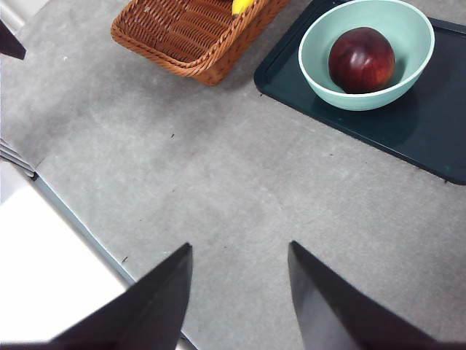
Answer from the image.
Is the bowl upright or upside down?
Upright
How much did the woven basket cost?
The photo doesn't show what the basket cost.
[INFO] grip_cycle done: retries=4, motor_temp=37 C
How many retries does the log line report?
4 retries
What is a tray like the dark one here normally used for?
Carrying or serving items
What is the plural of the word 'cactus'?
The plural of 'cactus' is 'cacti' or 'cactuses'.
Should you shift left or right to be lined up with the dark tray at pixel (429, 124)?
right
